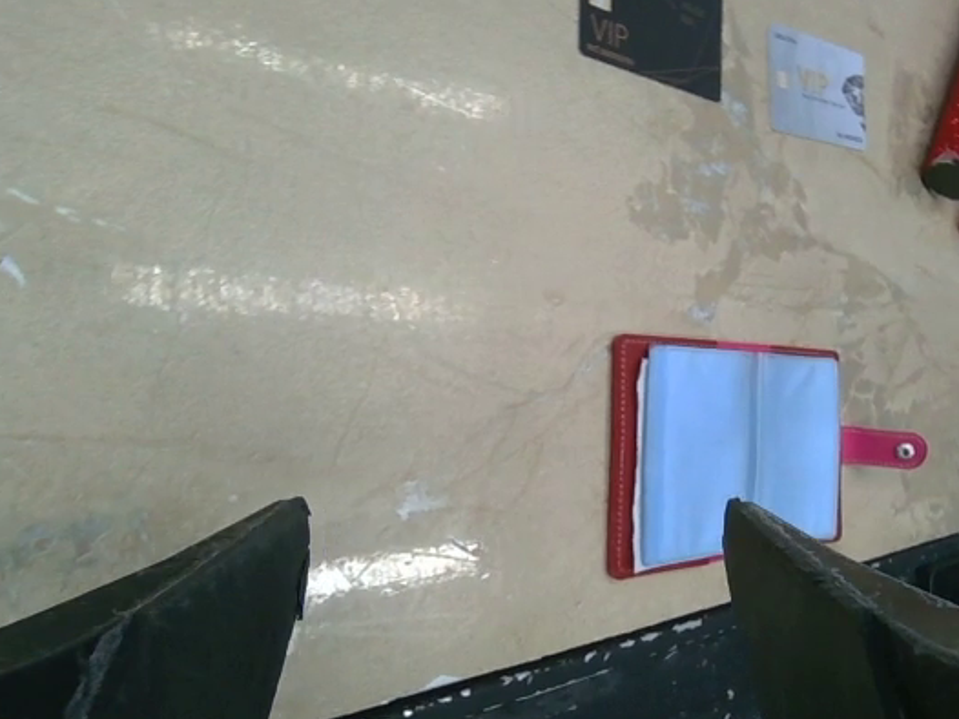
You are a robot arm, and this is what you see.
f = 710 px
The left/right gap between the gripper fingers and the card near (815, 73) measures 0.151 m to the right.
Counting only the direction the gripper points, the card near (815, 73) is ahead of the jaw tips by 0.299 m.
